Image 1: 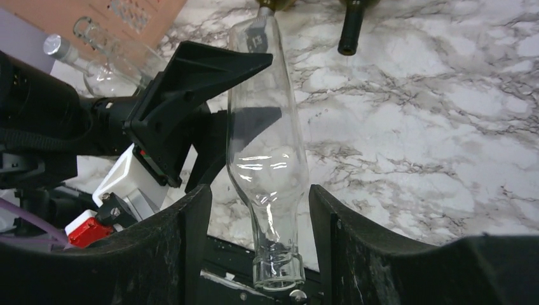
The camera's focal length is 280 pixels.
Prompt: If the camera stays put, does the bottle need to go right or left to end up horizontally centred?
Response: right

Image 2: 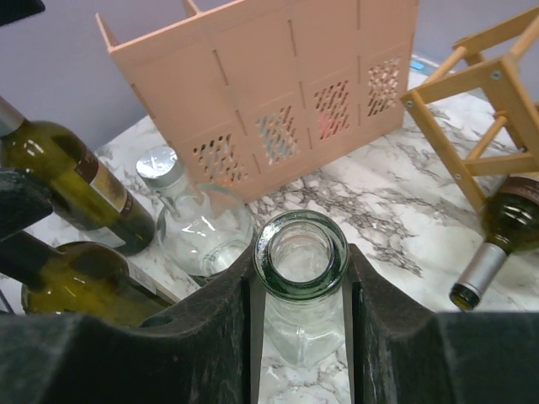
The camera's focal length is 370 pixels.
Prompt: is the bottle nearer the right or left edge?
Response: left

